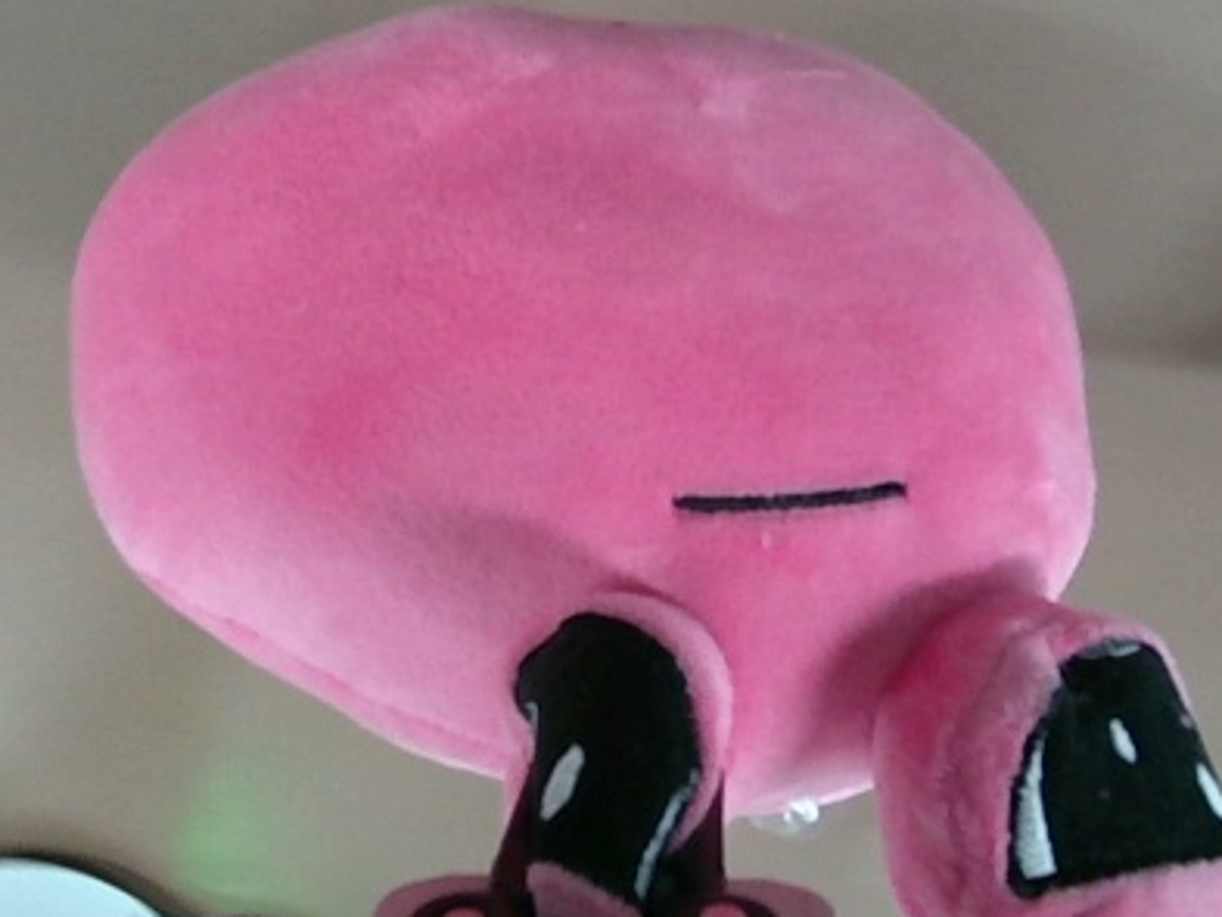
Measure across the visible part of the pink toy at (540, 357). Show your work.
Physical size: about 18.9 cm
Edges: (144, 153), (1177, 687)
Size in pixels = sqrt((1177 - 144)^2 + (687 - 153)^2) = 1163 px
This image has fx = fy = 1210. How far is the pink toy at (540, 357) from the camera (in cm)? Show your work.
Depth = focal length * physical size / size in pixels = 1210 * 18.9 / 1163 = 19.7 cm
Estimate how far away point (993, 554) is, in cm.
19.3
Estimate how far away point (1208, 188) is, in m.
0.494
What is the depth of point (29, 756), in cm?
59.9
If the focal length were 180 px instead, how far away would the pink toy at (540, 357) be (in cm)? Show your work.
Depth = focal length * physical size / size in pixels = 180 * 18.9 / 1163 = 2.9 cm
